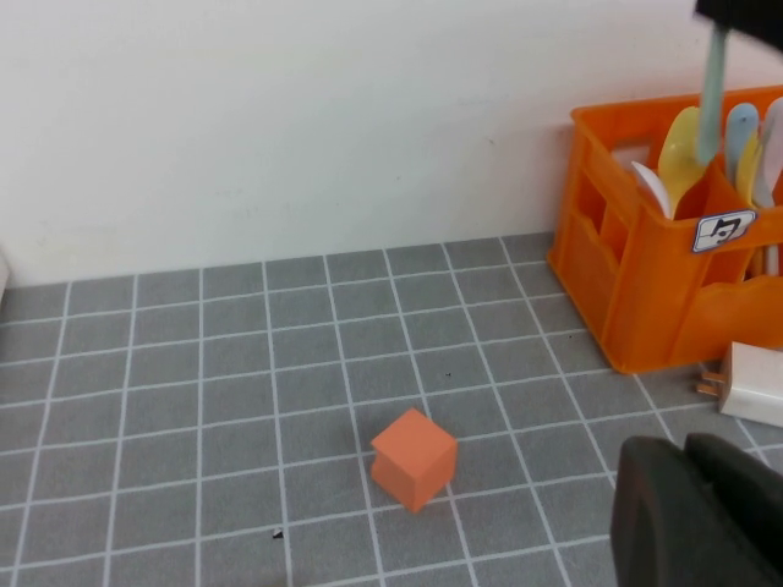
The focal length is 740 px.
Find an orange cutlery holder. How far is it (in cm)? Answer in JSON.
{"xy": [662, 305], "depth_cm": 47.5}
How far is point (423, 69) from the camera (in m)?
0.525
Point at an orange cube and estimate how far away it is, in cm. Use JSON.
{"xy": [414, 464], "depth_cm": 42.3}
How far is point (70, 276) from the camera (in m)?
0.597
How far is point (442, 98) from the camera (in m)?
0.542
